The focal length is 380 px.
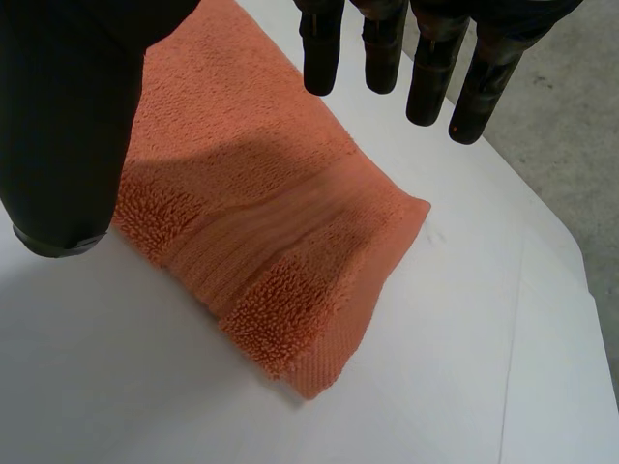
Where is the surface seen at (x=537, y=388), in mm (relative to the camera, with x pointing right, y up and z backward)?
(160, -110, -261)

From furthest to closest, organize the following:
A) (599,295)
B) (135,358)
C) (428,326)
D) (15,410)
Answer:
1. (599,295)
2. (428,326)
3. (135,358)
4. (15,410)

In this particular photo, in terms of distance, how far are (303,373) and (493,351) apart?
0.167m

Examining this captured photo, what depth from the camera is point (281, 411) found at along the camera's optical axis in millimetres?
144

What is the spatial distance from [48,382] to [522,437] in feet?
0.792

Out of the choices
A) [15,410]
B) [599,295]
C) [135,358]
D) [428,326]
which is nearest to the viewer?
[15,410]

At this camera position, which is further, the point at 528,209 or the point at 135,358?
the point at 528,209

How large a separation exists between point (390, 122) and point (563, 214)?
0.396 m

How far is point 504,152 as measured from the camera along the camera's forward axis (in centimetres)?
60.6

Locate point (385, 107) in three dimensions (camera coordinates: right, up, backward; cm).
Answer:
(8.4, 12.8, -40.3)

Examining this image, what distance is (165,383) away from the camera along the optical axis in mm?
126

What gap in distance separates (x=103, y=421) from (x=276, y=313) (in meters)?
0.068

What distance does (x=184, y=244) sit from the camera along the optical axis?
0.502ft

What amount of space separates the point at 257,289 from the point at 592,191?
61.6 centimetres

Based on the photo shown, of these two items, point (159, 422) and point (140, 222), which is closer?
point (159, 422)

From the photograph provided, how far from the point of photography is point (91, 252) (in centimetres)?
13.6

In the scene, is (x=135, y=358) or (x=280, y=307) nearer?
(x=135, y=358)

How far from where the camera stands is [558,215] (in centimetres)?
60.4

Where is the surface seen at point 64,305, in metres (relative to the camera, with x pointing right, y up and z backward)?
(-0.078, -0.025, -0.122)

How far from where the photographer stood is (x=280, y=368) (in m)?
0.145

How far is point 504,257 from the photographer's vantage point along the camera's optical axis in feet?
1.188

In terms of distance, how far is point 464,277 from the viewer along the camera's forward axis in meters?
0.291

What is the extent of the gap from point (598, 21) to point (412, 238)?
46.1 cm
